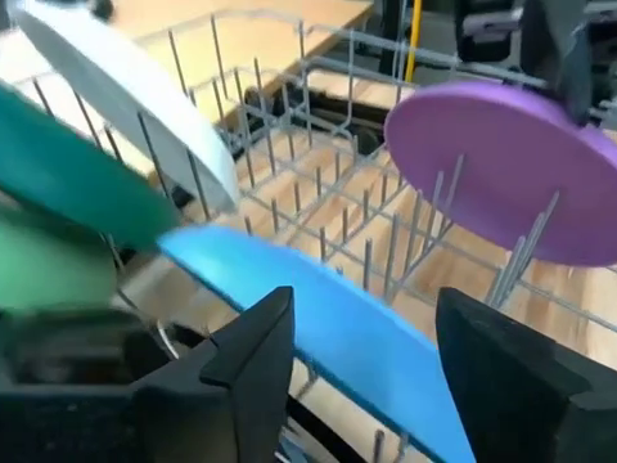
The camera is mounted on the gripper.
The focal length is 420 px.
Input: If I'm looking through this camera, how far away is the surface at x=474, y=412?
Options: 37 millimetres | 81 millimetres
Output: 81 millimetres
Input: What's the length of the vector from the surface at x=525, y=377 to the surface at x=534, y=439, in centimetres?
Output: 0.9 centimetres.
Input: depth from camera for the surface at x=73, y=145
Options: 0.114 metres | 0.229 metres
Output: 0.229 metres
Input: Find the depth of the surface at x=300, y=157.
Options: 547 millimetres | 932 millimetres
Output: 547 millimetres
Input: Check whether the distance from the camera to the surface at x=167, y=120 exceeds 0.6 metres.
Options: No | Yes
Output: No
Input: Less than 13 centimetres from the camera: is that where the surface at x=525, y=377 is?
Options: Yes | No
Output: Yes
